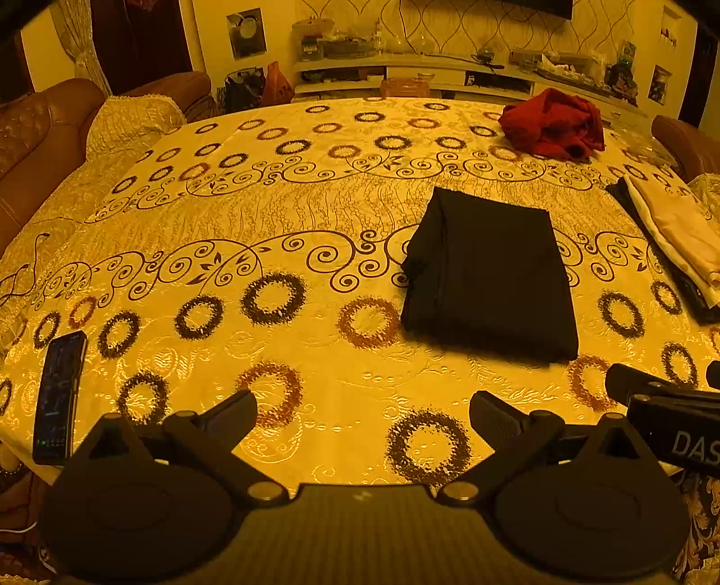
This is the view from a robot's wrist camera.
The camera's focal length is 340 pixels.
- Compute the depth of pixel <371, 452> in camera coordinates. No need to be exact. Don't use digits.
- Twenty-three centimetres
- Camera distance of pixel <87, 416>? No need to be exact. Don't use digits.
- Twenty-five centimetres
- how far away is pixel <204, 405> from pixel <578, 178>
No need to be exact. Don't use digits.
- Sixty-five centimetres
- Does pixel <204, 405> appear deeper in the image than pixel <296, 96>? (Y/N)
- N
